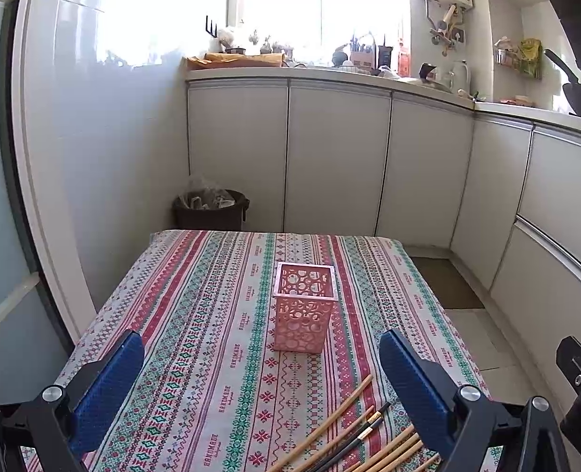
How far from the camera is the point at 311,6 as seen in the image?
1.370m

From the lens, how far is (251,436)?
25.3 cm

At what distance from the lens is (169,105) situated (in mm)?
860

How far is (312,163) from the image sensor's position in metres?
1.120

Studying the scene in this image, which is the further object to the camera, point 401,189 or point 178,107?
point 401,189

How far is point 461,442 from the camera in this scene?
0.149 ft

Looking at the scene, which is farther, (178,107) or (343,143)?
(343,143)

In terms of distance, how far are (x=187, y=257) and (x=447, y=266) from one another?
117.8cm

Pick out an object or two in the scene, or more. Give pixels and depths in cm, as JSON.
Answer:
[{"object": "dark bin", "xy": [211, 215], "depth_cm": 93.4}, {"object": "pink perforated square holder", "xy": [303, 307], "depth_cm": 33.9}, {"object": "patterned tablecloth", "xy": [188, 368], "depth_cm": 32.8}]

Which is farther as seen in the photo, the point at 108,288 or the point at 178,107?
the point at 178,107

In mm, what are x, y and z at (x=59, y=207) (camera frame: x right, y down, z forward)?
(-302, -42, 293)

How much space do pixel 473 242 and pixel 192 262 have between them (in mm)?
1100

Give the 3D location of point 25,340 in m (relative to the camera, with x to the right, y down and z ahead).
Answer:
(-0.324, 0.125, 0.228)

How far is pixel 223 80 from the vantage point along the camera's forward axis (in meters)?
0.982

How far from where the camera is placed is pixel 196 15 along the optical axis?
3.111ft

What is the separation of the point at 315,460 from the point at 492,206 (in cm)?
108.5

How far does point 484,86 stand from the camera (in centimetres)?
118.1

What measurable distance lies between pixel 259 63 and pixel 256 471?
1.156 meters
